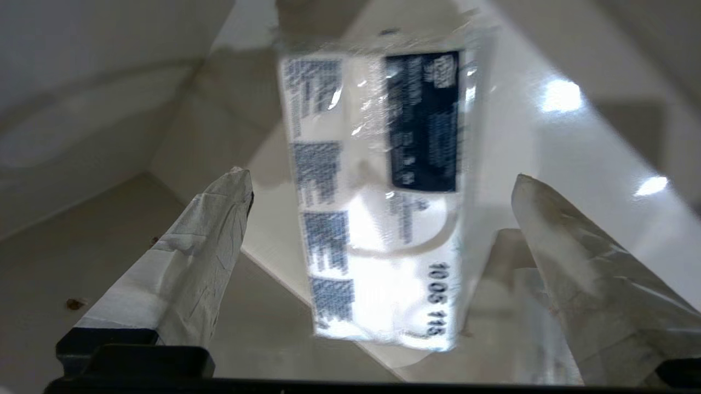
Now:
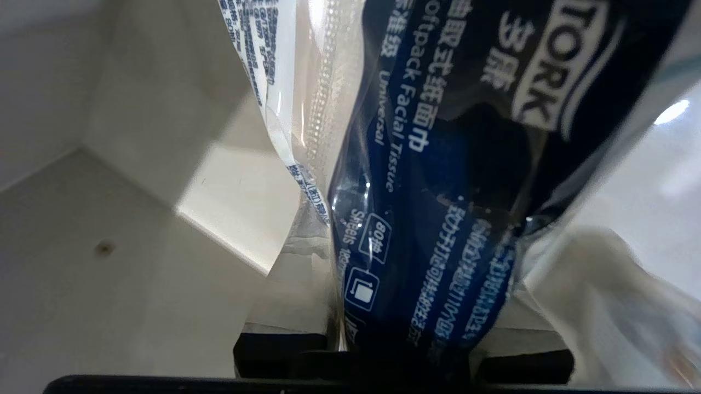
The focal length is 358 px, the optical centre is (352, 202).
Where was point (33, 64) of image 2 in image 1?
[138, 107]
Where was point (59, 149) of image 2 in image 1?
[128, 171]
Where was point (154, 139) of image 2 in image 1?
[196, 167]
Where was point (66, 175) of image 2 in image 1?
[129, 191]
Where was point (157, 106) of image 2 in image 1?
[202, 142]
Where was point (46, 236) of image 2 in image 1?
[114, 231]
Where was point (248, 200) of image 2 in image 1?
[262, 215]
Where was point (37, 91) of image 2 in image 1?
[134, 125]
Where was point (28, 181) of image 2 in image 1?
[105, 192]
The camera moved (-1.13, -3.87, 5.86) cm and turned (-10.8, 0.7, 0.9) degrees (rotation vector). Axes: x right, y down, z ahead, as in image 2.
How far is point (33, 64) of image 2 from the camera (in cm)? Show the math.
Same point in image 1: (138, 107)
Lens distortion: small
Corrected for the turn = (138, 107) rotated by (10.8, -0.7, -0.9) degrees = (114, 33)
Parallax in x = 114 - 33 = 81 px
Pixels from centre = 114 - 352 = -238 px
Depth = (focal length * move right - pixels from centre * move ahead) / parallax = (358 * (-1.13) - (-238) * 5.86) / 81 = (-404.54 - (-1394.68)) / 81 = 990.14 / 81 = 12.2 cm
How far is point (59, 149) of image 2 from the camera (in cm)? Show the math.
Same point in image 1: (128, 171)
Lens distortion: small
Corrected for the turn = (128, 171) rotated by (10.8, -0.7, -0.9) degrees = (113, 104)
Parallax in x = 113 - 59 = 54 px
Pixels from centre = 113 - 352 = -239 px
Depth = (focal length * move right - pixels from centre * move ahead) / parallax = (358 * (-1.13) - (-239) * 5.86) / 54 = (-404.54 - (-1400.54)) / 54 = 996 / 54 = 18.4 cm
